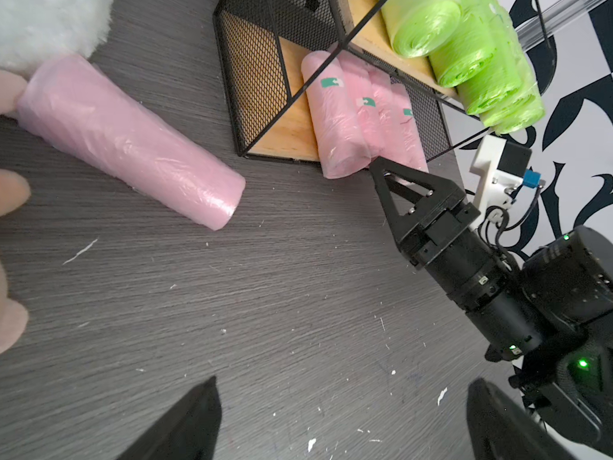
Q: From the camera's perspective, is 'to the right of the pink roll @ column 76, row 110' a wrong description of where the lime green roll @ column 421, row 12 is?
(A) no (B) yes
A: (A) no
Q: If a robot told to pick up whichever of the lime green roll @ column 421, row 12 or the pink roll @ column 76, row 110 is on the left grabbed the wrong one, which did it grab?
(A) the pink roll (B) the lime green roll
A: (B) the lime green roll
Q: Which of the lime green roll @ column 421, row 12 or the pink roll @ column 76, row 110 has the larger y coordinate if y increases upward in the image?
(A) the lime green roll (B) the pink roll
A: (A) the lime green roll
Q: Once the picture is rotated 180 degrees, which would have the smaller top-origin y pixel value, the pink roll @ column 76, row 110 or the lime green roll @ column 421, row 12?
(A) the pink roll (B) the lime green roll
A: (A) the pink roll
